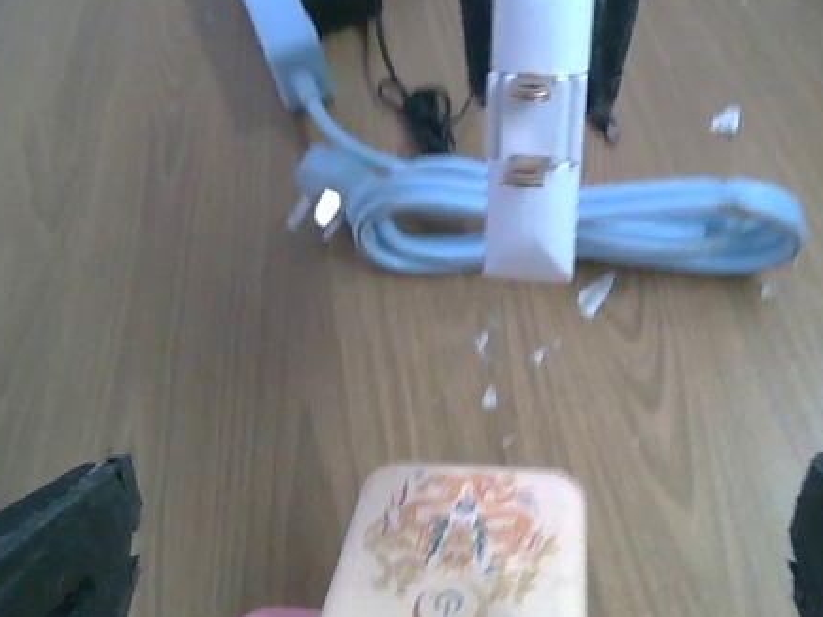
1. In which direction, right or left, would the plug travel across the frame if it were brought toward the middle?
left
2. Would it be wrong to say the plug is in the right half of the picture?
no
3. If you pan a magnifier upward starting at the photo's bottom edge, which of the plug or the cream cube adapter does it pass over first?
the cream cube adapter
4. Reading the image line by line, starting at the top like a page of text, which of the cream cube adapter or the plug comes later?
the cream cube adapter
